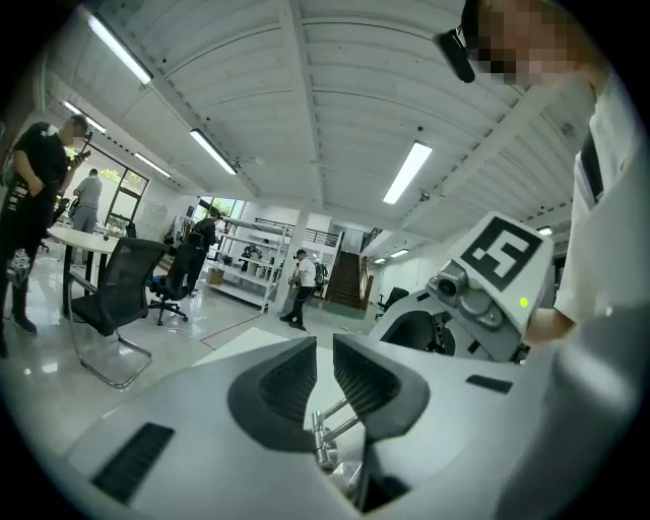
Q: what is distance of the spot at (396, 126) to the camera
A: around 1356 mm
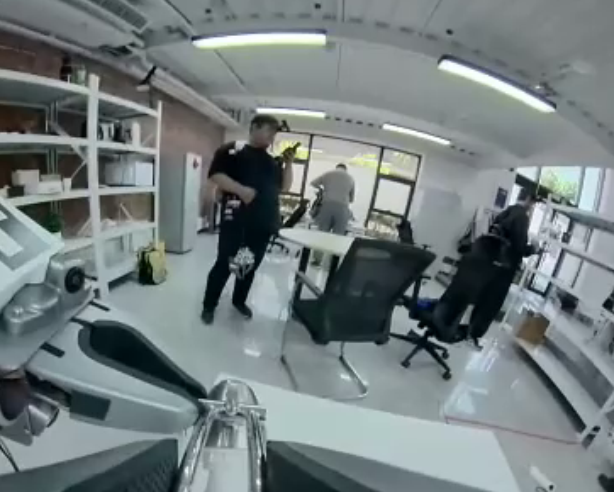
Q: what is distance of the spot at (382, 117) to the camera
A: around 4705 mm
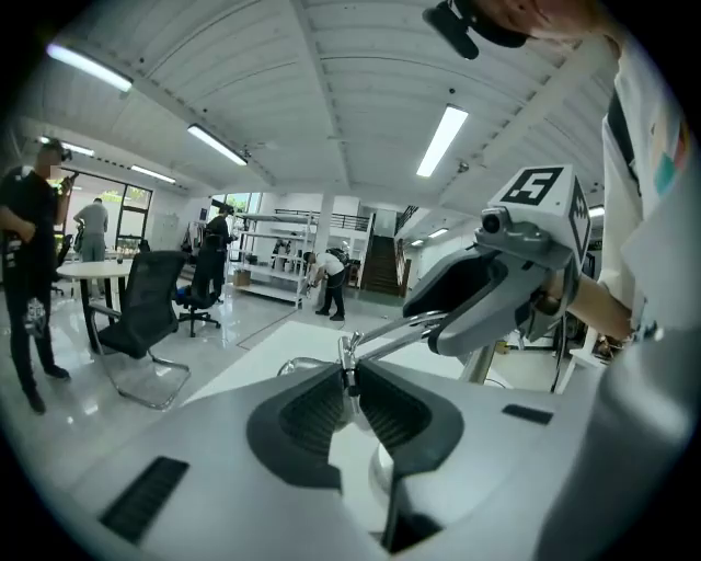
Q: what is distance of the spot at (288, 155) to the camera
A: around 2534 mm
